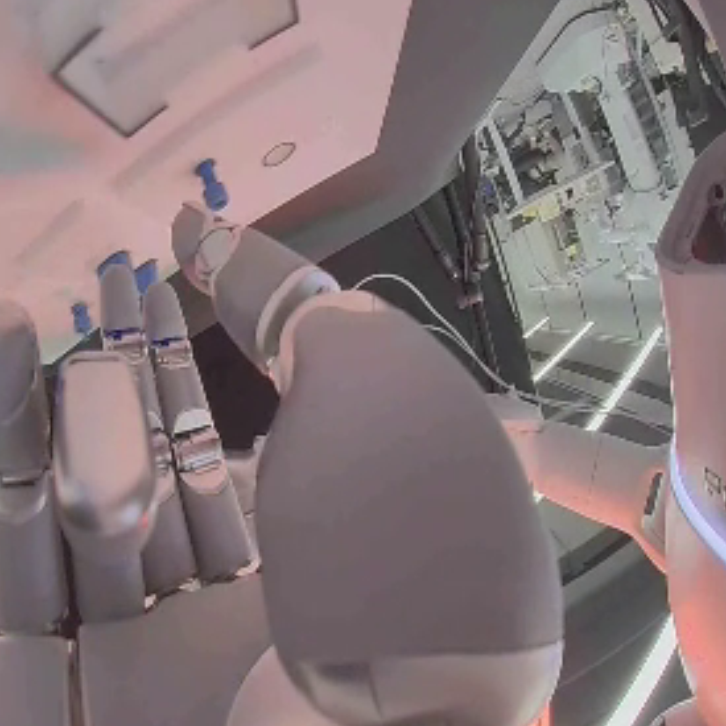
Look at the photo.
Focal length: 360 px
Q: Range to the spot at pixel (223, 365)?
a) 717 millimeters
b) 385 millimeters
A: a
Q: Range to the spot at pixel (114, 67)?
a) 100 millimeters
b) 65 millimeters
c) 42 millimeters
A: b
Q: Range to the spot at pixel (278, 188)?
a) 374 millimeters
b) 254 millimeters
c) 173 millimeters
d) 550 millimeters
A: b
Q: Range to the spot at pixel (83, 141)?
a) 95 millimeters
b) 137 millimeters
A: a
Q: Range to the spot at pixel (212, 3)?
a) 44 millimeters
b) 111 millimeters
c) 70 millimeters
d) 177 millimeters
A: c
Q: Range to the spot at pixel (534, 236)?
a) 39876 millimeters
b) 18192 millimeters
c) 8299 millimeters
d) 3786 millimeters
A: d
